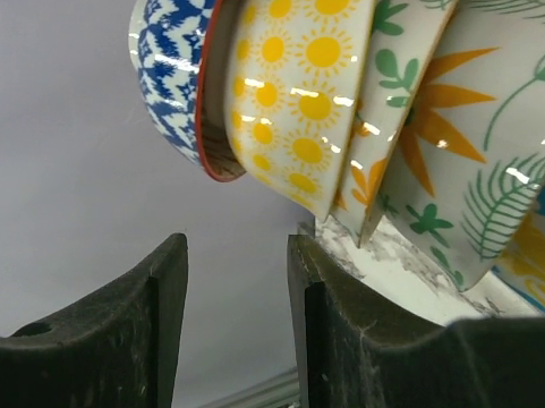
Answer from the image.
Q: Looking at this photo, would you say the spot at pixel (52, 228) is nearer to the camera than the spot at pixel (59, 334)? Format: JSON
A: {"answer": false}
Q: depth of the spot at pixel (325, 207)
Report lengths in inches. Format: JSON
A: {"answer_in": 6.4}
Q: How far off is the spot at pixel (295, 387) from the spot at pixel (411, 223)? Report lengths in inches. Format: JSON
A: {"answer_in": 26.1}
Q: Determine whether the spot at pixel (295, 387) or the spot at pixel (69, 33) is closer to the camera. Format: JSON
A: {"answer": "spot at pixel (69, 33)"}
Q: For my depth test, please say which of the spot at pixel (411, 223) and the spot at pixel (136, 198) is the farther object. Format: JSON
A: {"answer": "spot at pixel (136, 198)"}
